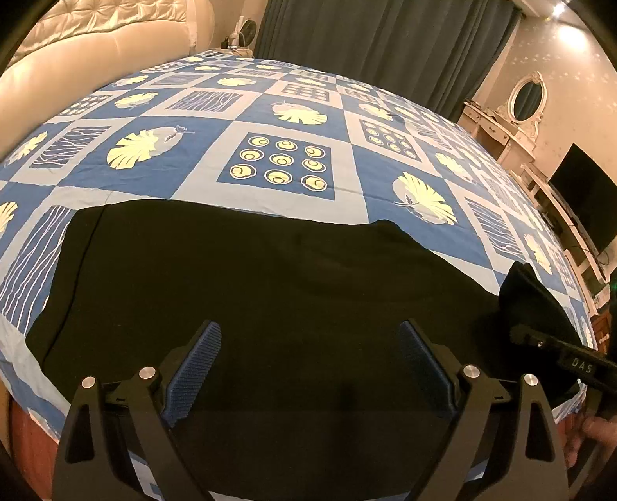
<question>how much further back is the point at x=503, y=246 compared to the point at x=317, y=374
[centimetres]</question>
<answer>22.6 centimetres</answer>
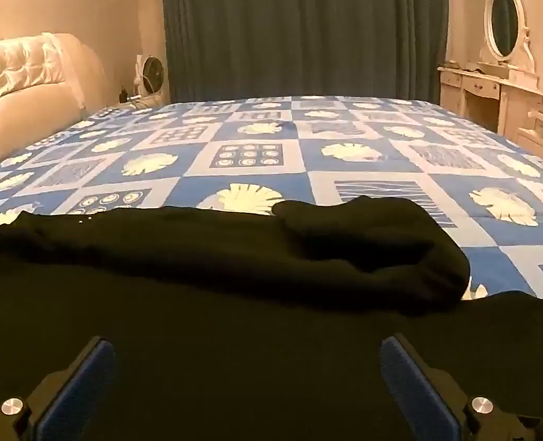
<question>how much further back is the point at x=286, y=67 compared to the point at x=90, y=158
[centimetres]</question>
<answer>201.0 centimetres</answer>
